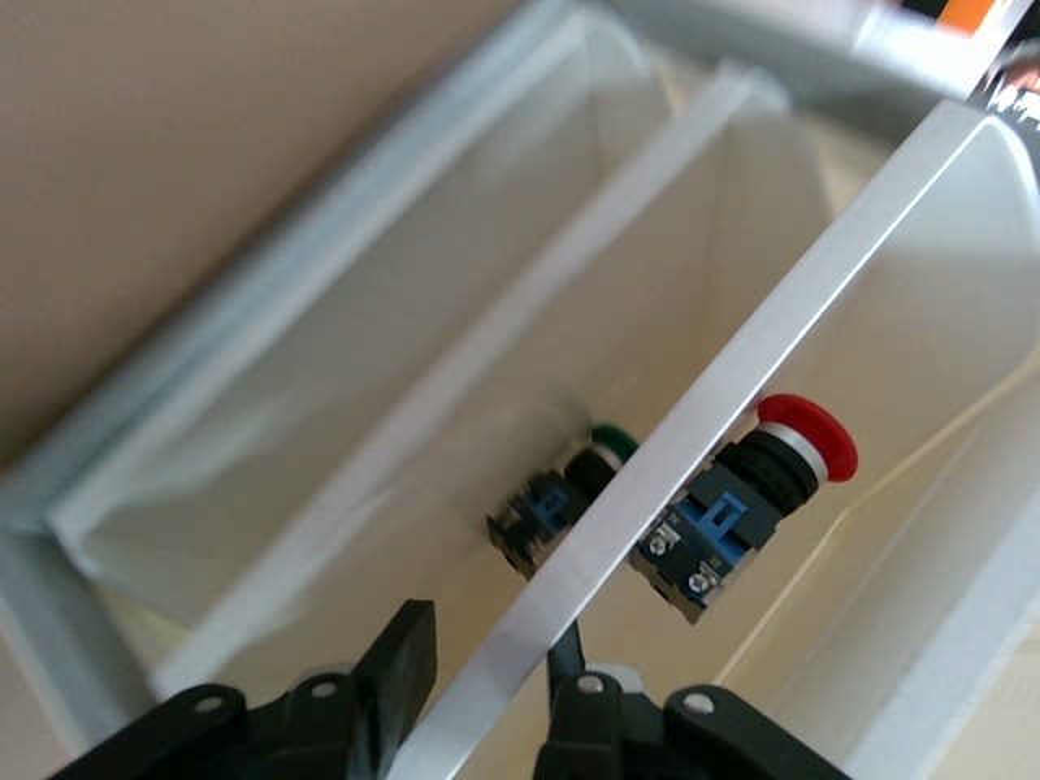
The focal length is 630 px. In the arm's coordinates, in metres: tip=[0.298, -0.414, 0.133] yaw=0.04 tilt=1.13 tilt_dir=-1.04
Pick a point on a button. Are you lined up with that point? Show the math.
Button: at (751, 498)
Going straight down, the gripper lands at: (373, 516)
Error right in the picture ≈ 0.094 m
Error up in the picture ≈ -0.023 m (as if seen from straight overhead; perspective puts the point's pixel above the landing spot)
Picture right, in the arm's axes = (cos(yaw), sin(yaw)) = (cos(0.04), sin(0.04)) = (0.999, 0.040)
Picture up, in the arm's axes = (-sin(yaw), cos(yaw)) = (-0.040, 0.999)
Move = error right × picture right + error up × picture up = 0.094 × (0.999, 0.040) + (-0.023) × (-0.040, 0.999) = (0.095, -0.019) m
Target = tip + move = (0.298, -0.414) + (0.095, -0.019) = (0.393, -0.433) m
Distance to move = √(0.095² + (-0.019)²) = 0.097 m
Lined up (within 0.02 m)? 0.097 ≥ 0.02, so no
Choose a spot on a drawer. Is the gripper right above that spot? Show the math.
Drawer: at (681, 439)
Going straight down, the gripper lands at: (373, 516)
Error right in the picture ≈ 0.058 m
Error up in the picture ≈ 0.043 m
Picture right, in the arm's axes = (cos(yaw), sin(yaw)) = (cos(0.04), sin(0.04)) = (0.999, 0.040)
Picture up, in the arm's axes = (-sin(yaw), cos(yaw)) = (-0.040, 0.999)
Move = error right × picture right + error up × picture up = 0.058 × (0.999, 0.040) + 0.043 × (-0.040, 0.999) = (0.056, 0.045) m
Target = tip + move = (0.298, -0.414) + (0.056, 0.045) = (0.354, -0.369) m
Distance to move = √(0.056² + 0.045²) = 0.072 m
Lined up (within 0.02 m)? 0.072 ≥ 0.02, so no
